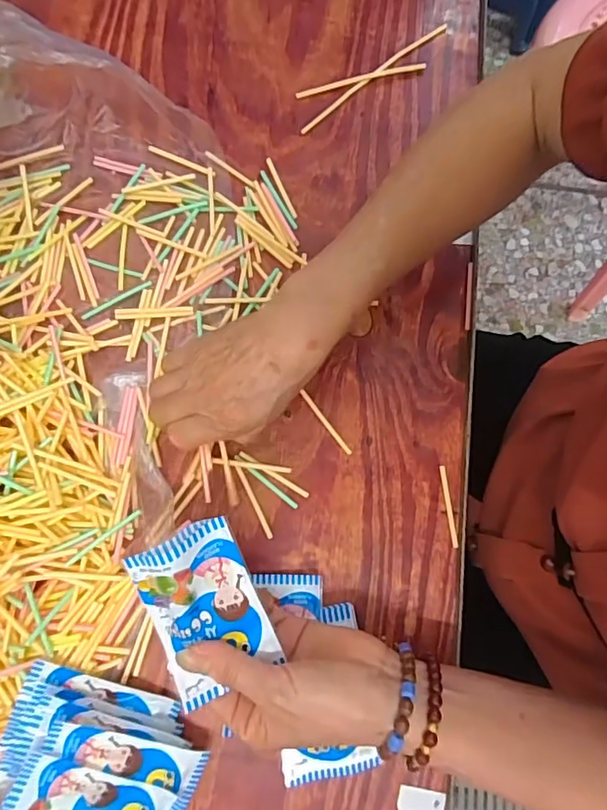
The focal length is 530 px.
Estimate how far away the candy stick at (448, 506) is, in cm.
41.0
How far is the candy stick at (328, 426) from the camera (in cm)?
42.0
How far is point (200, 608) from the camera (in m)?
0.298
